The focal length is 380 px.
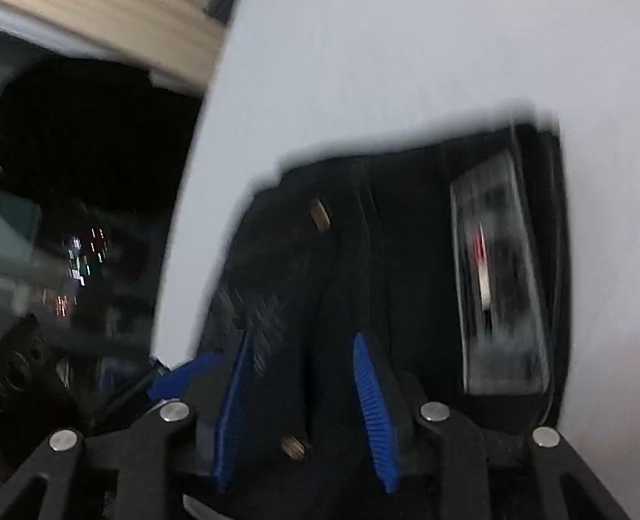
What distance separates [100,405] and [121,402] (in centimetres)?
1.4

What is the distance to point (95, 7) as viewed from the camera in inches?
52.17

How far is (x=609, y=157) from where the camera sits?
5.95 inches

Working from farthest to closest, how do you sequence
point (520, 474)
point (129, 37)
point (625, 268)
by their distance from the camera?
1. point (129, 37)
2. point (625, 268)
3. point (520, 474)

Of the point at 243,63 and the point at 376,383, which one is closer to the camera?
the point at 376,383

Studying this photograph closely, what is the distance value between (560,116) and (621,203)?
6.5 centimetres

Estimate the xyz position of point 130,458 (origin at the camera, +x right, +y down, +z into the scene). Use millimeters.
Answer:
(-37, 40, 63)

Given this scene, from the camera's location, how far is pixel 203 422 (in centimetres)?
7.8

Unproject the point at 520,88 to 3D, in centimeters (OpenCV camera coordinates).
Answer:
(12.7, -10.5, 20.1)

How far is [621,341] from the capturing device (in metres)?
0.131

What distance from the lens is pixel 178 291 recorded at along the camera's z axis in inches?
20.34

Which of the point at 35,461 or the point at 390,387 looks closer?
the point at 35,461

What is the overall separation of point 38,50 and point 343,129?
1934 mm

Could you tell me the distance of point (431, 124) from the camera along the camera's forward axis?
253 millimetres

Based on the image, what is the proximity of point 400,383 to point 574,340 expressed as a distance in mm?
113

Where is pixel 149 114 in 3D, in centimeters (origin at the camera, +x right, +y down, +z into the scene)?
(-60.8, -51.7, 122.0)

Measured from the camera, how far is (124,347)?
150.5 cm

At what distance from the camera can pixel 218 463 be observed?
0.069 meters

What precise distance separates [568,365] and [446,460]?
121mm

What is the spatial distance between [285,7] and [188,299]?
497mm

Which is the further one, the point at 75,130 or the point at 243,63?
the point at 75,130

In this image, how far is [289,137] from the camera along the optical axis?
39.9 cm

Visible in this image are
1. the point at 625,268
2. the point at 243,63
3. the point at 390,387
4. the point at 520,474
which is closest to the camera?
the point at 520,474
